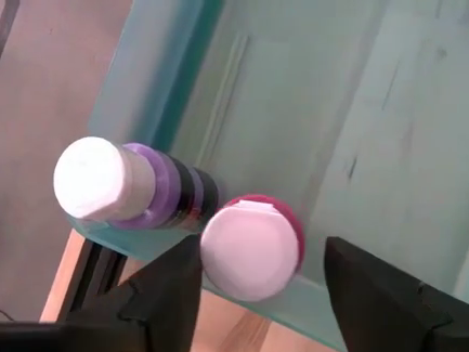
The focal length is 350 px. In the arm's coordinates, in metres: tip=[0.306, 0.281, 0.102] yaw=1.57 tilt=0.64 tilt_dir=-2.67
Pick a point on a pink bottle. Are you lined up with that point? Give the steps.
Pink bottle: at (252, 246)
Going straight down, the gripper lands at: (266, 259)
Error right in the picture ≈ 0.002 m
Error up in the picture ≈ 0.002 m
Picture right, in the arm's axes = (cos(yaw), sin(yaw)) = (cos(1.57), sin(1.57)) = (0.001, 1.000)
Picture up, in the arm's axes = (-sin(yaw), cos(yaw)) = (-1.000, 0.001)
Move = error right · picture right + error up · picture up = 0.002 · (0.001, 1.000) + 0.002 · (-1.000, 0.001) = (-0.002, 0.002) m
Target = tip + move = (0.306, 0.281) + (-0.002, 0.002) = (0.304, 0.283) m
Distance to move = √((-0.002)² + 0.002²) = 0.003 m
Lined up (within 0.02 m)? 0.003 < 0.02, so yes
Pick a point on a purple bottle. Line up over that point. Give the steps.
Purple bottle: at (118, 188)
Going straight down, the gripper lands at: (266, 259)
Error right in the picture ≈ -0.040 m
Error up in the picture ≈ 0.020 m
Picture right, in the arm's axes = (cos(yaw), sin(yaw)) = (cos(1.57), sin(1.57)) = (0.001, 1.000)
Picture up, in the arm's axes = (-sin(yaw), cos(yaw)) = (-1.000, 0.001)
Move = error right · picture right + error up · picture up = -0.040 · (0.001, 1.000) + 0.020 · (-1.000, 0.001) = (-0.020, -0.040) m
Target = tip + move = (0.306, 0.281) + (-0.020, -0.040) = (0.286, 0.241) m
Distance to move = √((-0.020)² + (-0.040)²) = 0.045 m
Lined up already (within 0.02 m)? 0.045 ≥ 0.02, so no
